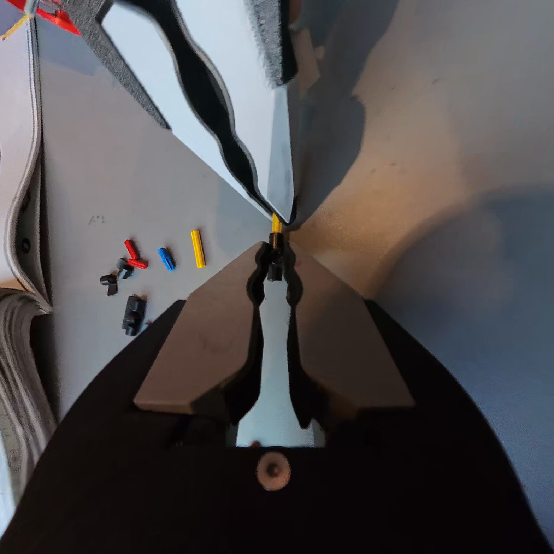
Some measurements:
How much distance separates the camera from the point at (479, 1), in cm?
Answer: about 12.0 cm
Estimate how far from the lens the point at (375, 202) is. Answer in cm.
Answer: about 13.7 cm
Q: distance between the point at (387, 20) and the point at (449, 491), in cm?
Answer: about 18.3 cm
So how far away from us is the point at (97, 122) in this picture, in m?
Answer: about 0.216 m
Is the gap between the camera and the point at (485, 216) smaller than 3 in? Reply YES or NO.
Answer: NO
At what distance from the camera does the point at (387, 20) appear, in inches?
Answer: about 5.3 in
